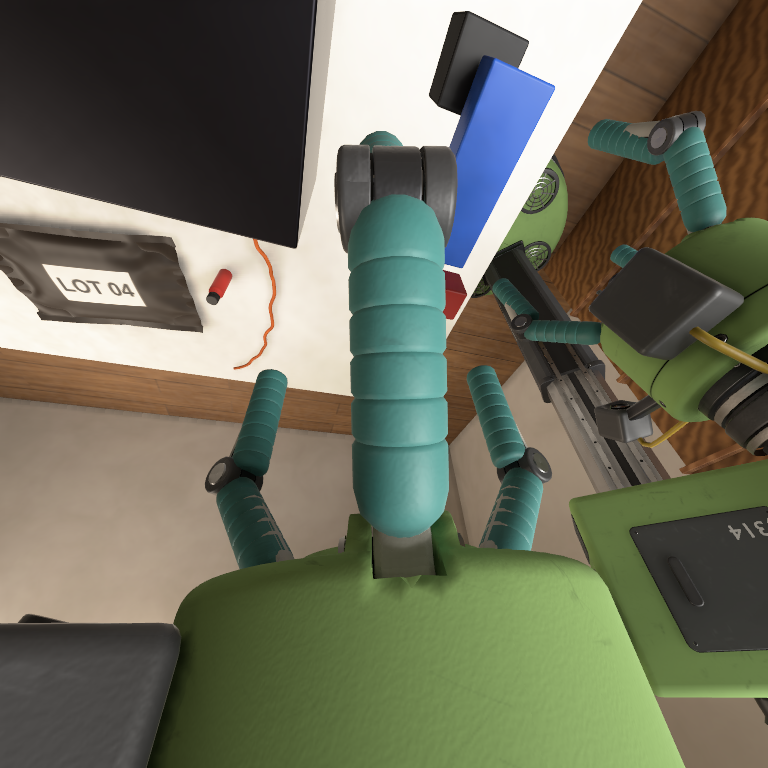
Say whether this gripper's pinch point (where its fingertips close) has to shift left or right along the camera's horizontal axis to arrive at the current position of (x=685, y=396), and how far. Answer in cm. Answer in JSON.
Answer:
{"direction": "right", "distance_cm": 13.3}

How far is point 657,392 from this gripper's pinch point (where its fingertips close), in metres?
0.137

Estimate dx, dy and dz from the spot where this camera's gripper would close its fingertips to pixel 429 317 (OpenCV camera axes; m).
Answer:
(0.008, 0.015, -0.089)

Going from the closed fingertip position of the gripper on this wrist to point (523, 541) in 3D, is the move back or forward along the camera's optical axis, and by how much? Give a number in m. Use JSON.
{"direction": "back", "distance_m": 0.038}

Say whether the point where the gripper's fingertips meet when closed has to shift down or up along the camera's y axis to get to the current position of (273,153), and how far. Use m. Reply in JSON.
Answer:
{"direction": "up", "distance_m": 0.102}

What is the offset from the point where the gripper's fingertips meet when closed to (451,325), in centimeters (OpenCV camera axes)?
(18.3, -13.3, 70.1)

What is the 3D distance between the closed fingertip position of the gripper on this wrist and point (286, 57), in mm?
133

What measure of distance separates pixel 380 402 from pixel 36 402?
313.4cm

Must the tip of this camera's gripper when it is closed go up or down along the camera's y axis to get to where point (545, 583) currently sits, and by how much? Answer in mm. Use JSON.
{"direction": "down", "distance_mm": 49}

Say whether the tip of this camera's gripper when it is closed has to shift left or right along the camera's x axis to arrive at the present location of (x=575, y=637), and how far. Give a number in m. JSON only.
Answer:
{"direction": "right", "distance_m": 0.025}

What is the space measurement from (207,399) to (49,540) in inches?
41.78

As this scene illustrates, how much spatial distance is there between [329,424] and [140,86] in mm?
2420

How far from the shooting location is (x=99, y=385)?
201.8cm

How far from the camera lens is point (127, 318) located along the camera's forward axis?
739mm

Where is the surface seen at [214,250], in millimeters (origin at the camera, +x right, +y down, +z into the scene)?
(-354, -279, 646)

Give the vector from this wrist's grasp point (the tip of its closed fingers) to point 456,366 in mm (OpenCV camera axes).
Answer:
(481, -92, 1917)

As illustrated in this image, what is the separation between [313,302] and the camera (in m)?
0.754

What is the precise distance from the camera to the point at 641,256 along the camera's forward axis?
127mm

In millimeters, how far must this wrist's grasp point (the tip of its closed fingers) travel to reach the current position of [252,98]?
133

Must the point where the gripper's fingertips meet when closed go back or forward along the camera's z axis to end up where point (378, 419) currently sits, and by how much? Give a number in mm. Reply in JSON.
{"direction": "back", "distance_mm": 90}
